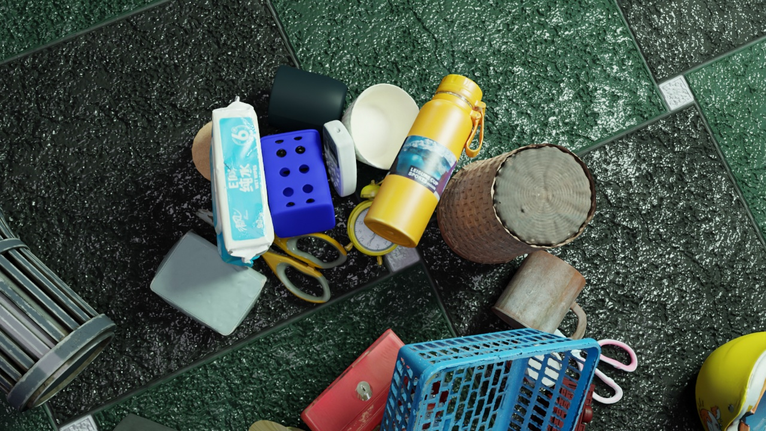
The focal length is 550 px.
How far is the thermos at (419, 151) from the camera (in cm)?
72.4
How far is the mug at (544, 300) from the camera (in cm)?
76.1
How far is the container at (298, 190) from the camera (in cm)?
73.2
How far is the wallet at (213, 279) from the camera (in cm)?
74.6
